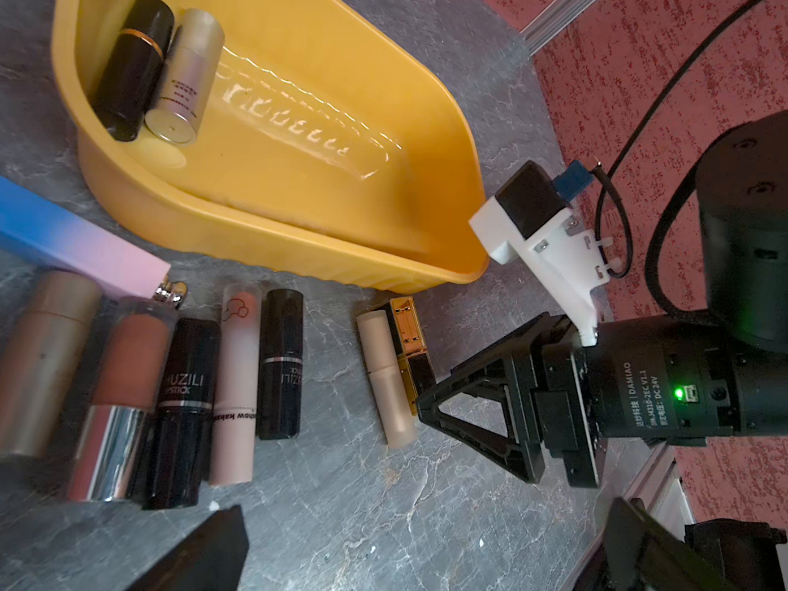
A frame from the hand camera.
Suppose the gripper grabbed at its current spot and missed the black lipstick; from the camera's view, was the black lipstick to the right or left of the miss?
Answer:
left
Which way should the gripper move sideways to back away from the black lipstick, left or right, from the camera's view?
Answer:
right
